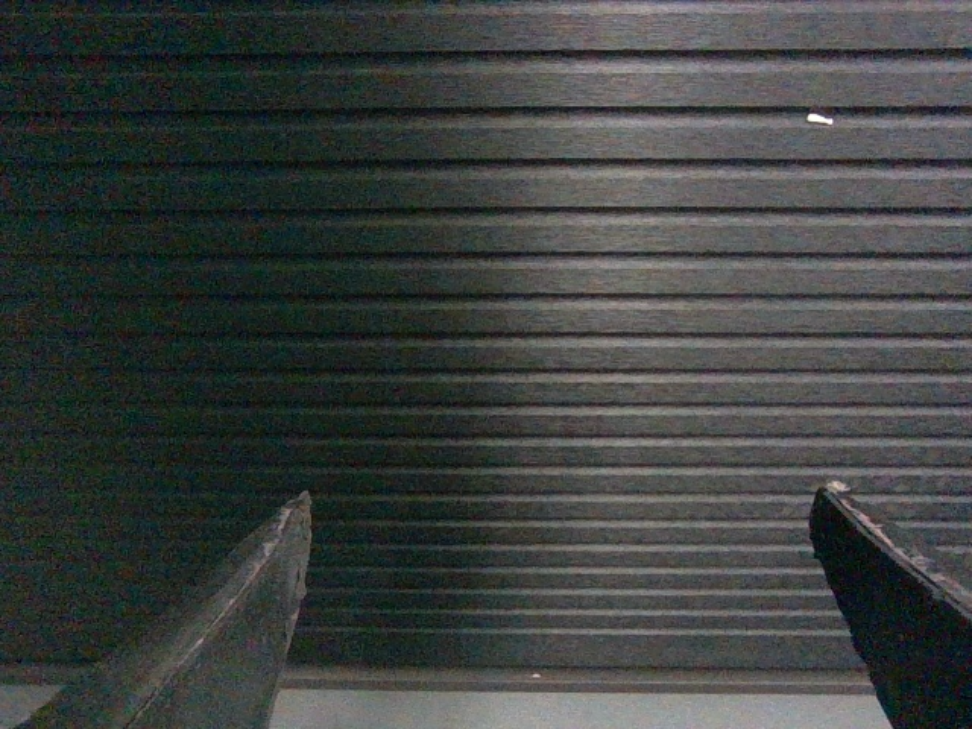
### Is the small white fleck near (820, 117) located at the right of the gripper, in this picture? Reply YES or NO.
YES

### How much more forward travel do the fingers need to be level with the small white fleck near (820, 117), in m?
around 0.219 m

